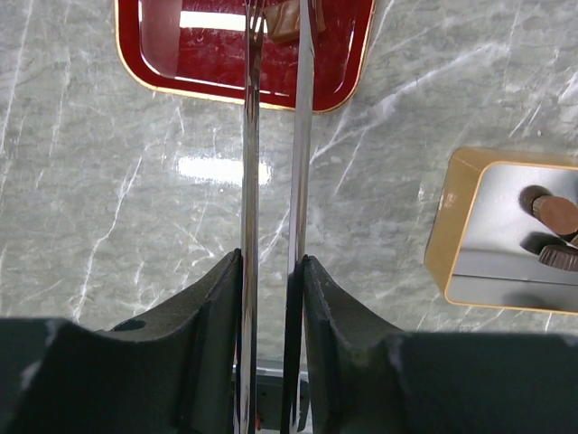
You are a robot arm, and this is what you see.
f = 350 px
Input: Of the red tray at x=181, y=47 and the small brown chocolate at x=554, y=212, which is nearer to your fingertips?
Output: The red tray is the closer one.
